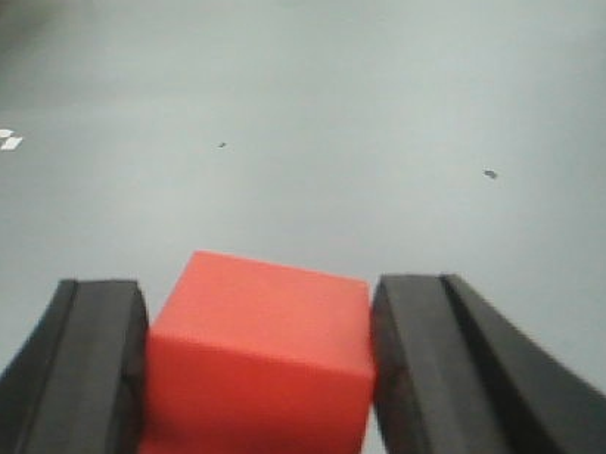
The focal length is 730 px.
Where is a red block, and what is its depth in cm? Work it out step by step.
Pixel: (263, 370)
Edges: (148, 377), (372, 392)
Span in pixels = √((372 - 148)² + (392 - 377)²) = 225 px
Actual span ≈ 3.2 cm
Distance = focal length × actual span / span in pixels = 730 × 3.2 / 225 = 10.4 cm
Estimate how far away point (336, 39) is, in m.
2.478
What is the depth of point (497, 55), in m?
2.218
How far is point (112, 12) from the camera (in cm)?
299.9
